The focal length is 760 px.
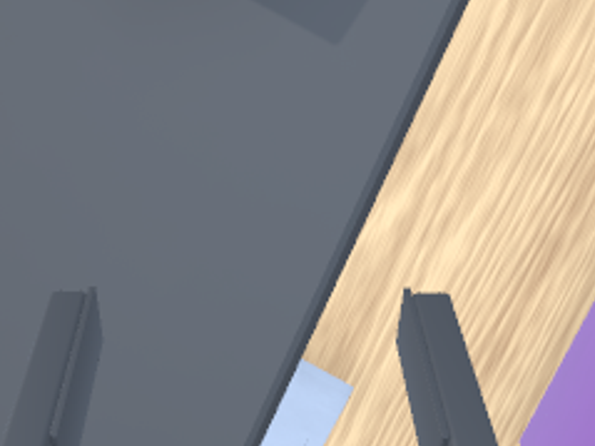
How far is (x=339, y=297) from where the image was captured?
91.0cm

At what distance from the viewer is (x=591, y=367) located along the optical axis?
731 mm

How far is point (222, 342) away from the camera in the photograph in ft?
0.780

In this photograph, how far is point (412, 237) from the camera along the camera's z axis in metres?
0.883

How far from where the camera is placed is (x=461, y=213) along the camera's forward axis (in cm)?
86.7

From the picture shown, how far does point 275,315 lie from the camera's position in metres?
0.233

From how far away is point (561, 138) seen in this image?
0.835 meters
